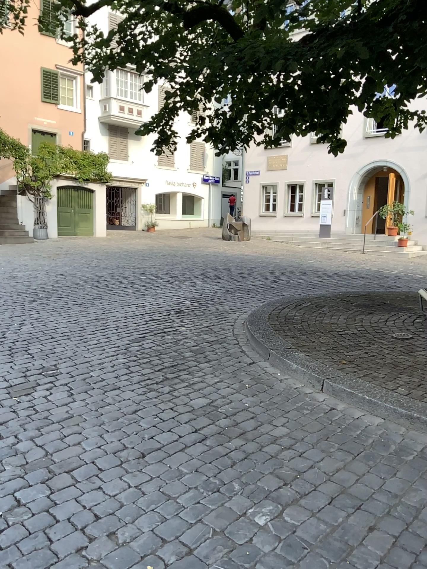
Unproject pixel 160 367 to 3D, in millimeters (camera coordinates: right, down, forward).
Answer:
(-495, 766, 4309)

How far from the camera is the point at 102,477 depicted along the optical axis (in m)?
2.53

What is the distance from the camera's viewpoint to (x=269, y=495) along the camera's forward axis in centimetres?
239

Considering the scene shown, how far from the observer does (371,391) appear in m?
3.55

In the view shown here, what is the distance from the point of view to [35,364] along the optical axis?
4289 mm

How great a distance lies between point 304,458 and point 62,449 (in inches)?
56.5

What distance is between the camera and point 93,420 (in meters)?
3.20

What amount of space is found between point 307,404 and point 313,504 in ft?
3.94

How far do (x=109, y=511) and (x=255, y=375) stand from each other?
6.79 feet

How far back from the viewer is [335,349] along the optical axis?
4.56m

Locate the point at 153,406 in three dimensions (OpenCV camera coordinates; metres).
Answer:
(-0.44, 0.90, 3.44)

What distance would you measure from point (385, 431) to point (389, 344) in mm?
1819

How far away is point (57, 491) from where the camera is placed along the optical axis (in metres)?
2.42

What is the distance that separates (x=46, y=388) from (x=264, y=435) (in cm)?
179

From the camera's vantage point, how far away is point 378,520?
222 cm

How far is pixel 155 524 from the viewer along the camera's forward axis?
217 centimetres

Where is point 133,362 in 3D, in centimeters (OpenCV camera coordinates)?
(-76, 74, 441)

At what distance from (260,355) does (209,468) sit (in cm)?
203
